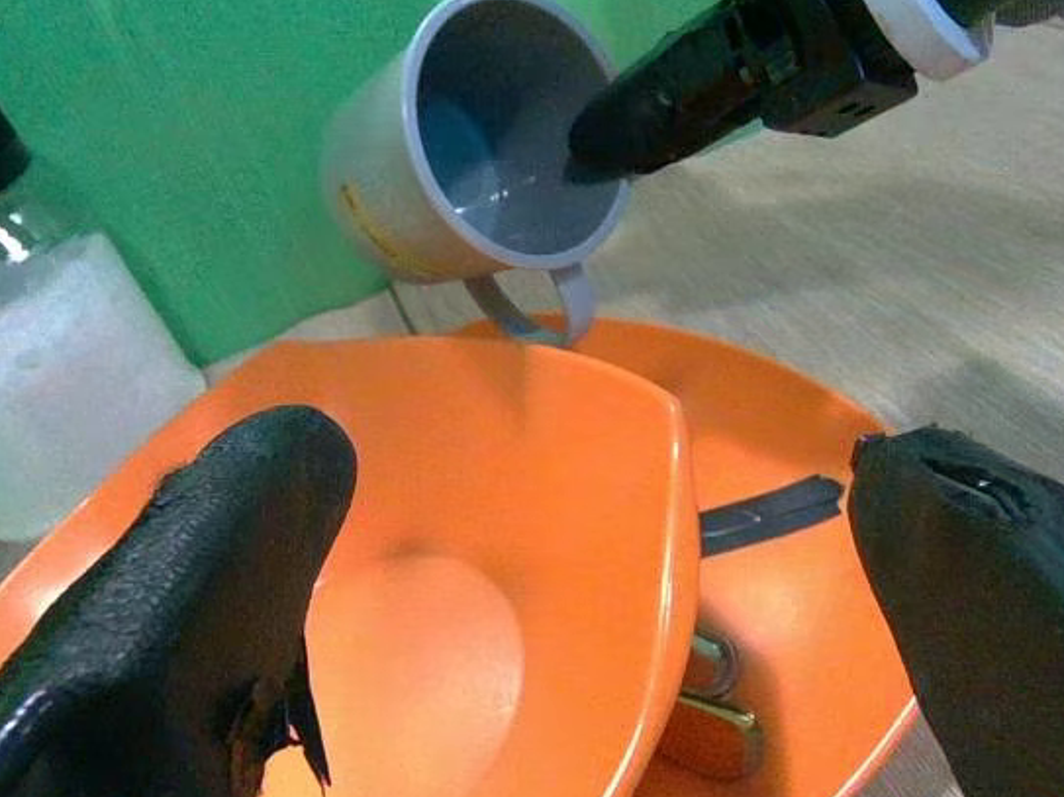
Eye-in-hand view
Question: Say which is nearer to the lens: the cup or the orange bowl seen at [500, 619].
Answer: orange bowl

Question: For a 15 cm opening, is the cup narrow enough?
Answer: yes

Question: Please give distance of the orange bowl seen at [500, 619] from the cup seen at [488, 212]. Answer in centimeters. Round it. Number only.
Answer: 14

